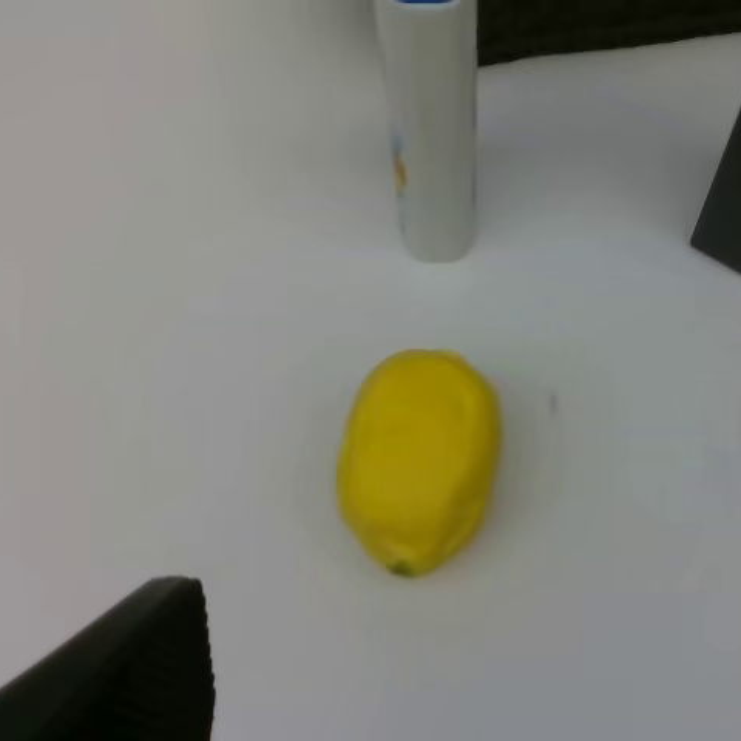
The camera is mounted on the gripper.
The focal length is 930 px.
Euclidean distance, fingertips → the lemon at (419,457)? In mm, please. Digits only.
200
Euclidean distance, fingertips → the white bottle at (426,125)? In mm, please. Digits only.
247
